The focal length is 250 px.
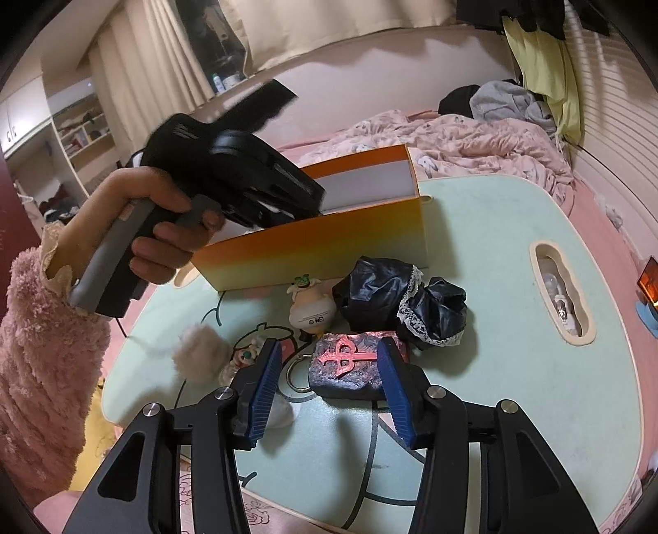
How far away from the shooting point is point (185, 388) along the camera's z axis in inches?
7.88

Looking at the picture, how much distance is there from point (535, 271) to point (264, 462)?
0.864 ft

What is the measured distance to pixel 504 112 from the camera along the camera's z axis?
701mm

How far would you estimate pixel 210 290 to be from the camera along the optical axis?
0.299 m

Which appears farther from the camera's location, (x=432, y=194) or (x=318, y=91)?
(x=318, y=91)

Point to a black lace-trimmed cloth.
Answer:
[403, 300]

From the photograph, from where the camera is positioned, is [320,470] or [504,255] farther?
[504,255]

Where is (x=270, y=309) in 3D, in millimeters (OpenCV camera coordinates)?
(-57, 27, 241)

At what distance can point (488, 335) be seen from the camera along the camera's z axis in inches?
6.02

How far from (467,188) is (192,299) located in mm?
384

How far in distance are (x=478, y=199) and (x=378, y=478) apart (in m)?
0.298

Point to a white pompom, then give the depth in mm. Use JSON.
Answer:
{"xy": [201, 357], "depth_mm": 202}

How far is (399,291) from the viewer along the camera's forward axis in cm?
14.9

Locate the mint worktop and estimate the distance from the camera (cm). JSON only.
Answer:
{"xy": [514, 369], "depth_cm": 12.9}

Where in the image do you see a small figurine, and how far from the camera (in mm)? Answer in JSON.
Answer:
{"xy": [308, 306], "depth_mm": 185}

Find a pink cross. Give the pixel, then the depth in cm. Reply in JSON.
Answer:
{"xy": [349, 365], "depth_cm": 14.5}

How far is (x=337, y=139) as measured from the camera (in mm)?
989

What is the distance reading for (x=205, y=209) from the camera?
0.148m

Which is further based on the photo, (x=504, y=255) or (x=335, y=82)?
(x=335, y=82)

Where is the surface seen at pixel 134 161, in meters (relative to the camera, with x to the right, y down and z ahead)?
(-1.411, -0.869, 1.288)

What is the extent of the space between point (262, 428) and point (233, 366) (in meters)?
0.141

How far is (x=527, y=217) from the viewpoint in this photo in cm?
21.2
